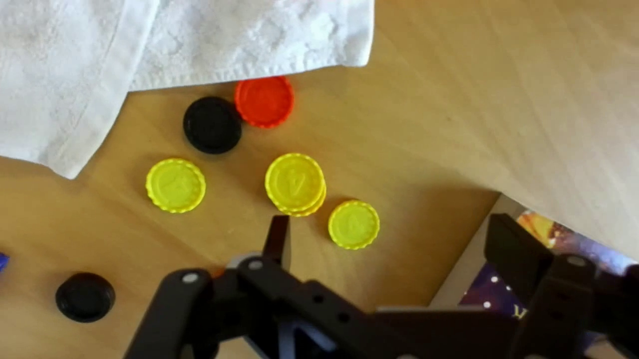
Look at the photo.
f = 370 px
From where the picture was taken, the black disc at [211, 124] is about 20.0 centimeters away.
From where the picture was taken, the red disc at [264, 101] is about 19.9 centimeters away.
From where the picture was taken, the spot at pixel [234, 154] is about 21.0 centimeters away.
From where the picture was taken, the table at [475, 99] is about 21.1 centimeters away.
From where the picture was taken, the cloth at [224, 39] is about 18.2 centimeters away.
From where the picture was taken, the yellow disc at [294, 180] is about 19.8 centimeters away.
